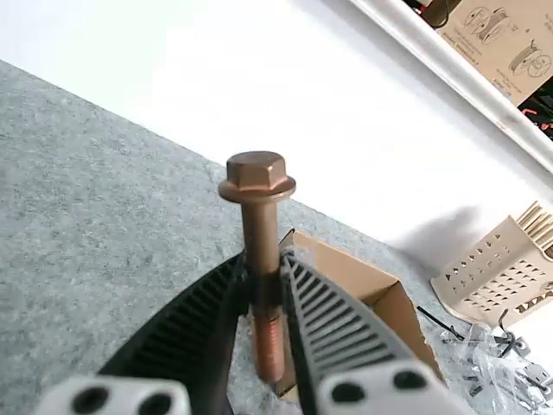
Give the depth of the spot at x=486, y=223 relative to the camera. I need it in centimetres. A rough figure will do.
around 61 cm

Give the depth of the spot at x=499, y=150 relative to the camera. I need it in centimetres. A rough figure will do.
around 52 cm

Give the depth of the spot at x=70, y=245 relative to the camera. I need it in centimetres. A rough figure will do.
around 26 cm

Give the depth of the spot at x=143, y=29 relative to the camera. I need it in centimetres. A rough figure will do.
around 36 cm

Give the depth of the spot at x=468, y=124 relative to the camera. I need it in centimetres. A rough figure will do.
around 49 cm

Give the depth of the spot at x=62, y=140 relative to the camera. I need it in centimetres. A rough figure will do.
around 33 cm

